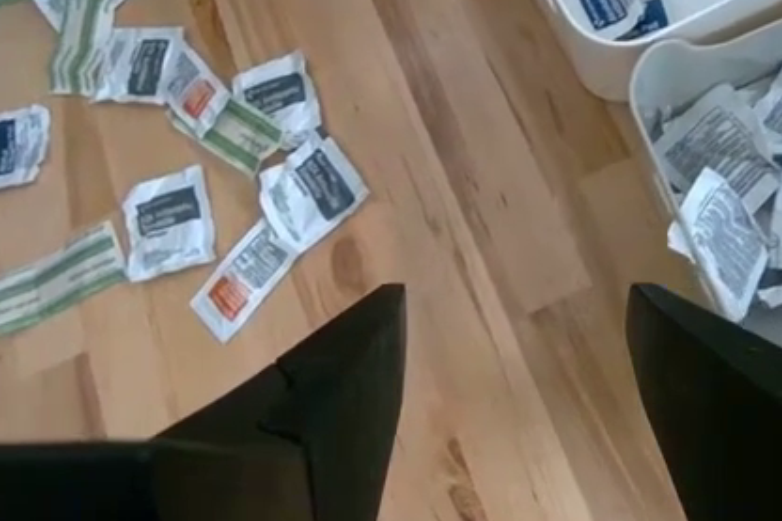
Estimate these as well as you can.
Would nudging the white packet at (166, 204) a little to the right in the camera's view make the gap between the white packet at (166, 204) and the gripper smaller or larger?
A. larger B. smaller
B
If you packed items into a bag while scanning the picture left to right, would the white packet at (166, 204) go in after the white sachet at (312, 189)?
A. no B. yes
A
